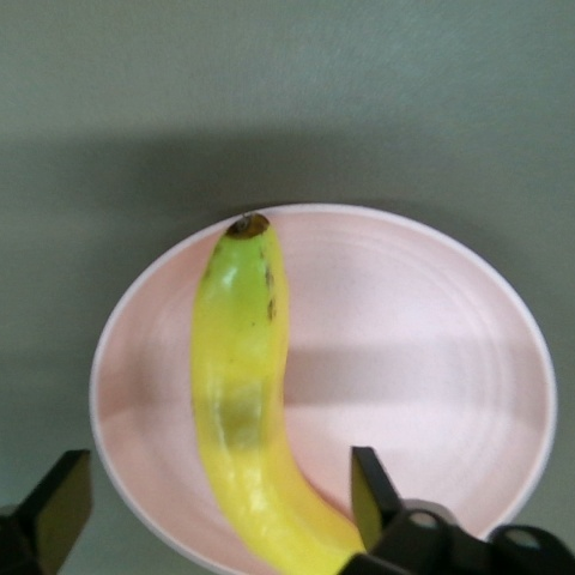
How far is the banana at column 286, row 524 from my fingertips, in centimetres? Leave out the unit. 7.2
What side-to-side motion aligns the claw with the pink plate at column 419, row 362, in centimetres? right: 8.8
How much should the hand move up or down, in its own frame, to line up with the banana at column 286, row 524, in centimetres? down: 5.3
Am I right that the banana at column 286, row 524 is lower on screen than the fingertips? yes
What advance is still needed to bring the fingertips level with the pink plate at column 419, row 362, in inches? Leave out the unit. 1.9
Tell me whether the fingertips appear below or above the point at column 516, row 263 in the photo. below
